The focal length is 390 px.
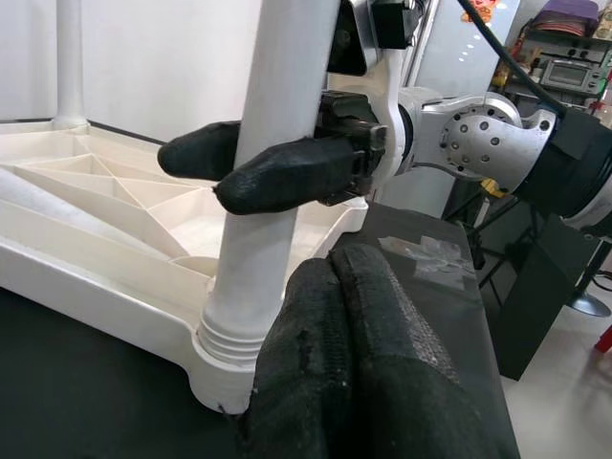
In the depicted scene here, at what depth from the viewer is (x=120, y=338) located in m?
0.222

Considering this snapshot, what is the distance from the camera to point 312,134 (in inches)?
6.64

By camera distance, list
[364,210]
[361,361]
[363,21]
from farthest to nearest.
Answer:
[364,210] > [363,21] > [361,361]

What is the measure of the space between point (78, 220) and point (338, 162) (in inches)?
8.04

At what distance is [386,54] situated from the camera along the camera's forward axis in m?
0.200

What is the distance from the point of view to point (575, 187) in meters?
0.239

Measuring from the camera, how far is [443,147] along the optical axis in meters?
0.261

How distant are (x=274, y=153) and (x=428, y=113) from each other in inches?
5.94

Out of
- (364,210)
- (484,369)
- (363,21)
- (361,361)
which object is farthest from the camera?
(364,210)

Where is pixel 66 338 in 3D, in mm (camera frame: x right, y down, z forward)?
(-136, 62, 216)

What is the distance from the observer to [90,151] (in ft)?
1.480

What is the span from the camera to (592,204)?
243 millimetres

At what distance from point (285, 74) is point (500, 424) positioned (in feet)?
0.793

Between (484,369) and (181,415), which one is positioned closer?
(181,415)

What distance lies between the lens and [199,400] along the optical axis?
198 millimetres

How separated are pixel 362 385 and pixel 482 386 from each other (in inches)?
10.23

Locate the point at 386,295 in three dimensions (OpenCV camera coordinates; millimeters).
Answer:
(13, 12, 70)

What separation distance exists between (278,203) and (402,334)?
0.090 meters

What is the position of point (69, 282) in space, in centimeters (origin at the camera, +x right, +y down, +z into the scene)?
(-13.7, 3.1, 21.9)

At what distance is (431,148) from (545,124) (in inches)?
2.67

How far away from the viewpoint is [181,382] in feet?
0.681

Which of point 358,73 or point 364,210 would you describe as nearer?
point 358,73

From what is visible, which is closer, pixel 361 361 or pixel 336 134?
pixel 361 361
